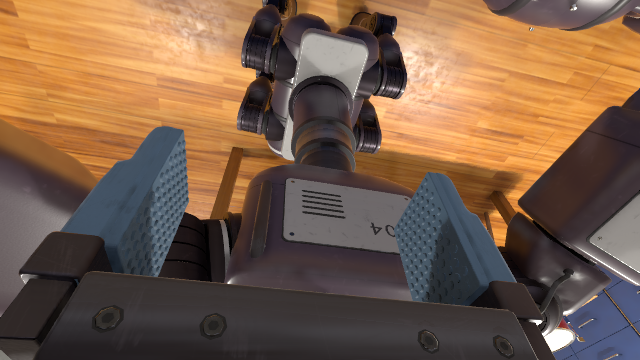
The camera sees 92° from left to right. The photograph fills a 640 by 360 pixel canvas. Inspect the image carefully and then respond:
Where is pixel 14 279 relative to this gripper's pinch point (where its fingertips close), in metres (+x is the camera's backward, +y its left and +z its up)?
(-0.073, 0.195, -0.063)

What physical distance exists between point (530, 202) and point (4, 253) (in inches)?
20.88

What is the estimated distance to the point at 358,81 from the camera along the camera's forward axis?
0.892 meters

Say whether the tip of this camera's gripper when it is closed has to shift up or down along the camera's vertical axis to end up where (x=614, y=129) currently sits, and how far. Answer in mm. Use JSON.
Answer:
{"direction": "up", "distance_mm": 62}

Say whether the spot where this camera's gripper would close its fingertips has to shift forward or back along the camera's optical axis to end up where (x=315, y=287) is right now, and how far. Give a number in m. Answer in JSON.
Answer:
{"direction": "forward", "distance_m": 0.194}

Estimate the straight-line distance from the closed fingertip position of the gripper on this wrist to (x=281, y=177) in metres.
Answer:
0.335

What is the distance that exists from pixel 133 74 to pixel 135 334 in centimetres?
172.3

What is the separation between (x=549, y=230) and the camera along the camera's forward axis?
375 millimetres

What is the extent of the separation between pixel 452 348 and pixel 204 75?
1.611 meters

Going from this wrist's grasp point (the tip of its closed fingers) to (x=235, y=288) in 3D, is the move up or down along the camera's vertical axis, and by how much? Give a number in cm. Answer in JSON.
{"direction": "down", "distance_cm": 1.9}

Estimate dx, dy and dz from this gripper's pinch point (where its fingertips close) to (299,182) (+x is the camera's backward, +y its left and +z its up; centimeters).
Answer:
(-32.4, 2.4, -0.1)

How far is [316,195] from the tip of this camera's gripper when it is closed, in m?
0.305

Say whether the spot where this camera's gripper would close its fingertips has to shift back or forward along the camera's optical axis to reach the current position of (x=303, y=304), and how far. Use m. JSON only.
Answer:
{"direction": "back", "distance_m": 0.067}

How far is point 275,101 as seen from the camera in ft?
3.278

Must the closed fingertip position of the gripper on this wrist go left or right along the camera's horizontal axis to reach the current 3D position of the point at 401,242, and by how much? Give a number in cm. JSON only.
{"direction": "right", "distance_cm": 4.3}

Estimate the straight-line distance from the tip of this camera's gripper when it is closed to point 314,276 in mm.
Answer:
212

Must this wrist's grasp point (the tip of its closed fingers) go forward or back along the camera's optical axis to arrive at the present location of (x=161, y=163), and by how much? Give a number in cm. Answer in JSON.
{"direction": "back", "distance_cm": 3.6}

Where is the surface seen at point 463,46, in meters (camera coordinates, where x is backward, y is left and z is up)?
(-1.419, -0.658, 0.612)

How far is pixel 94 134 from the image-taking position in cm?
166.4

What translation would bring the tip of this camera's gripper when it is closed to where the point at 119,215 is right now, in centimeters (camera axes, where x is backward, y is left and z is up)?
(5.3, 4.4, -0.6)
